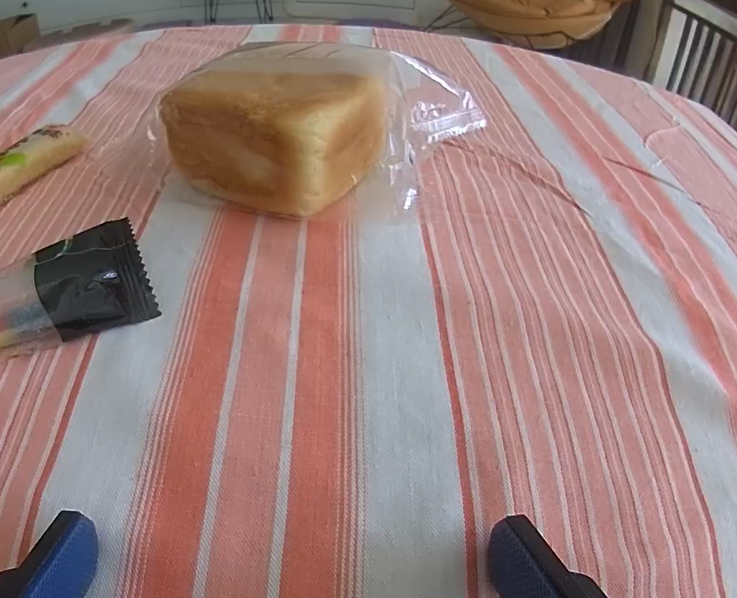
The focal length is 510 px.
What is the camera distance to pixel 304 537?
10.7 cm

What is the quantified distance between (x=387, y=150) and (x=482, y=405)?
109 mm

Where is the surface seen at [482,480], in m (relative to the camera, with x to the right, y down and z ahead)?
(0.030, 0.045, 0.123)

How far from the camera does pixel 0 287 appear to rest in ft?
0.440

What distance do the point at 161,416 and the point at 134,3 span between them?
9.163 ft

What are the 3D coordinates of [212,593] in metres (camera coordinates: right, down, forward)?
(-0.033, 0.064, 0.094)

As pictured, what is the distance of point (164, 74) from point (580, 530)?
1.150ft

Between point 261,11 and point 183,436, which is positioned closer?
point 183,436

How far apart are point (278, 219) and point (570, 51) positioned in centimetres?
229.9

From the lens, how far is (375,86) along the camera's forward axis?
0.180m

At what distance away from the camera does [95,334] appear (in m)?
0.143

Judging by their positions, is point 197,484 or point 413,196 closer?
point 197,484

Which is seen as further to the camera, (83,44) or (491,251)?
(83,44)

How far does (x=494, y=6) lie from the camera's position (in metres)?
1.475

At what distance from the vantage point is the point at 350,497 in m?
0.116

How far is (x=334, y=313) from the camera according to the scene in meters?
0.159

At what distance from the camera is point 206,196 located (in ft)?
0.656

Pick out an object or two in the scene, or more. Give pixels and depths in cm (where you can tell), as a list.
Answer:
- black-ended clear packet (28, 311)
- beige bar (12, 175): 19.1 cm
- loaf (281, 137): 16.7 cm
